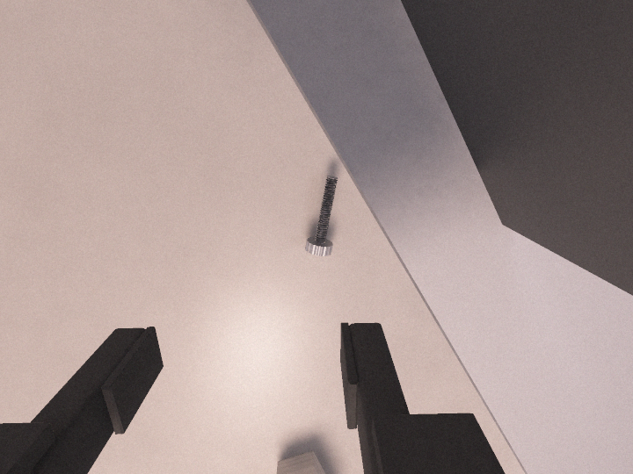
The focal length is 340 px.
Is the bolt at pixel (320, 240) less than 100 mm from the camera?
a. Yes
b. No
b
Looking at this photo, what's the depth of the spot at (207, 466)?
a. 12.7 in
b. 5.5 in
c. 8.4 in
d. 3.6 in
a
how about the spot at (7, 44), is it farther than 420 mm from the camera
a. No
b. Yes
a
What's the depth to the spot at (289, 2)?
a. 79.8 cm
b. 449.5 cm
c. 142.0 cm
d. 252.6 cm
a
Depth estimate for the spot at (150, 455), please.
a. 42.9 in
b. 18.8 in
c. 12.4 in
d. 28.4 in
c
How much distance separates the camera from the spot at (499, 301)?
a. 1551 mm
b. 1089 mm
b
